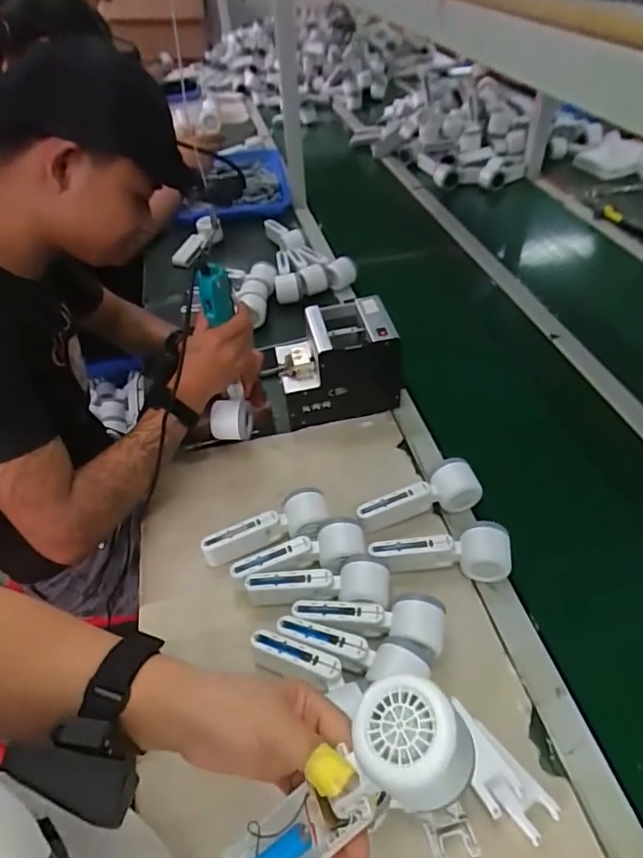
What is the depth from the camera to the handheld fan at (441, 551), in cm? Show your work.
Opposite edges: (372, 558), (507, 532)
True size across the line of sight ≈ 16.9 cm
Apparent size = √((507 − 372)² + (558 − 532)²) = 137 px
Focal length ≈ 540 px
Depth = focal length × true size / apparent size = 540 × 16.9 / 137 = 66.6 cm
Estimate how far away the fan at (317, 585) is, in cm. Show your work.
Opposite edges: (245, 581), (389, 584)
True size across the line of sight ≈ 17.2 cm
Apparent size = √((389 − 245)² + (584 − 581)²) = 144 px
Depth = focal length × true size / apparent size = 540 × 17.2 / 144 = 64.5 cm
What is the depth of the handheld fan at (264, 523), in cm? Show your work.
Opposite edges: (204, 556), (324, 498)
True size across the line of sight ≈ 17.4 cm
Apparent size = √((324 − 204)² + (556 − 498)²) = 133 px
Depth = focal length × true size / apparent size = 540 × 17.4 / 133 = 70.6 cm
